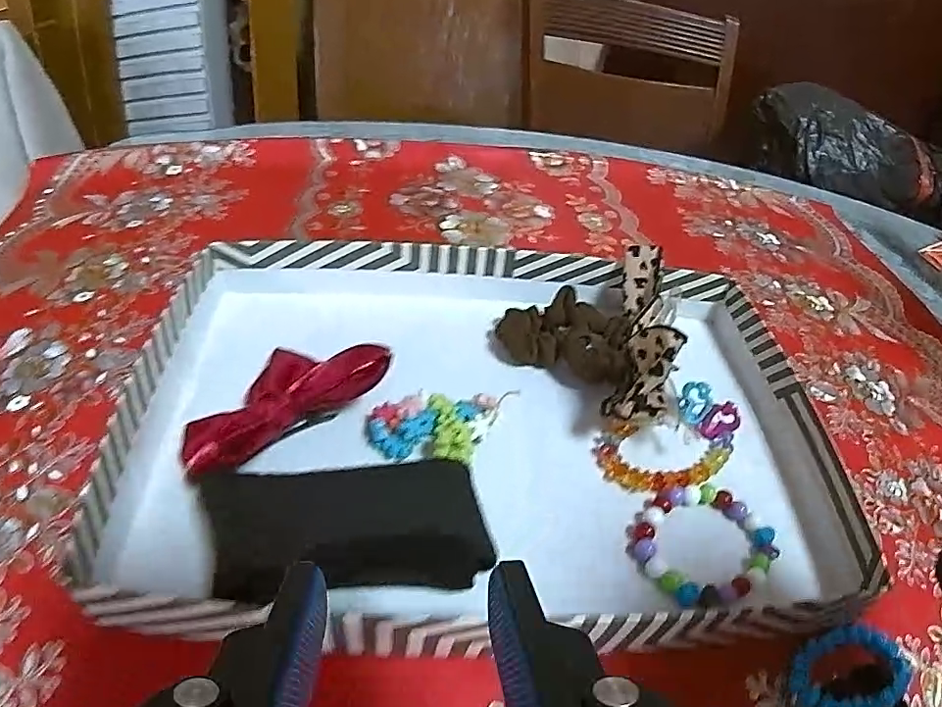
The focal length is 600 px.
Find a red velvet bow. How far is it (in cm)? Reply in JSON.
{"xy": [297, 387], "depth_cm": 26.7}
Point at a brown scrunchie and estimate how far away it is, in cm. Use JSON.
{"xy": [574, 334], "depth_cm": 30.3}
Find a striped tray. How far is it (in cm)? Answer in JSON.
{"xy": [139, 564], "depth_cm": 22.8}
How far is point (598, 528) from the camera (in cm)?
25.0
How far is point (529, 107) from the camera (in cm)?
86.1
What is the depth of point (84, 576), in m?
0.196
